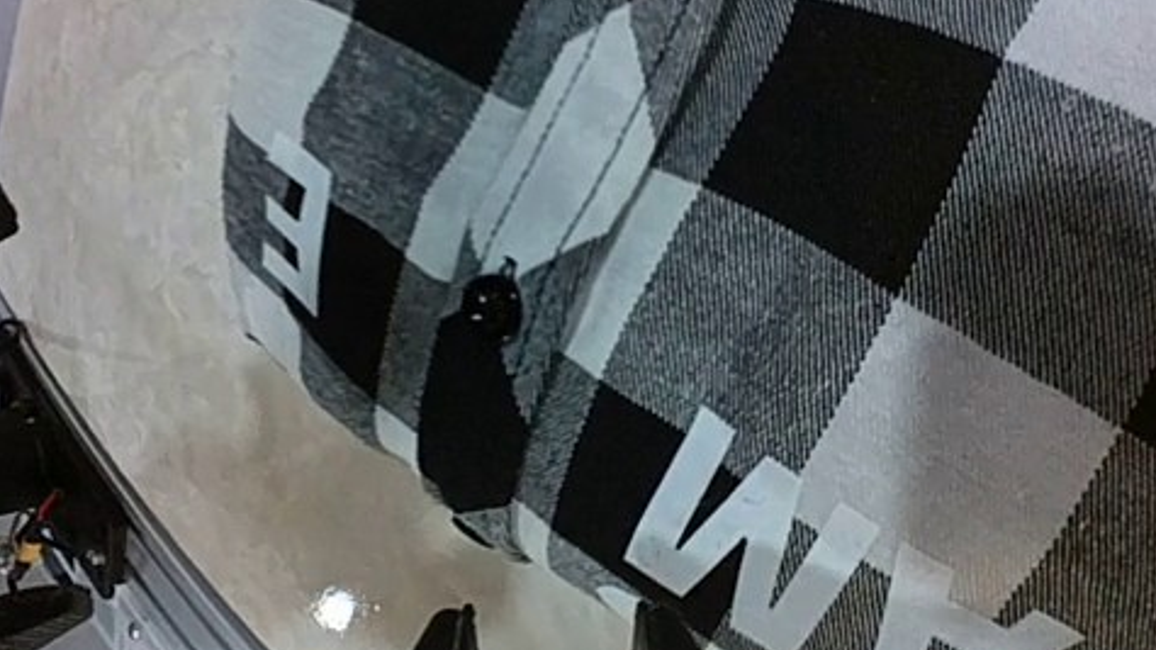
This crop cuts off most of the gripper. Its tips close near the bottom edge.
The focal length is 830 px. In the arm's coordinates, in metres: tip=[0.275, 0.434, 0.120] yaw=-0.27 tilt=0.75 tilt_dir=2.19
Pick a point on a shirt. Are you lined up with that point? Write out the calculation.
Shirt: at (775, 132)
Spot straight below the gripper: (706, 536)
Offset right in the picture: about 0.010 m
Offset up in the picture: about 0.066 m
Picture right, in the arm's axes = (cos(yaw), sin(yaw)) = (cos(-0.27), sin(-0.27)) = (0.964, -0.267)
Picture up, in the arm's axes = (-sin(yaw), cos(yaw)) = (0.267, 0.964)
Move = offset right * picture right + offset up * picture up = 0.010 * (0.964, -0.267) + 0.066 * (0.267, 0.964) = (0.027, 0.061) m
Goal = tip + move = (0.275, 0.434) + (0.027, 0.061) = (0.302, 0.495) m
Length of the move = sqrt(0.027^2 + 0.061^2) = 0.067 m
Lined up (within 0.02 m)? 0.067 >= 0.02, so no
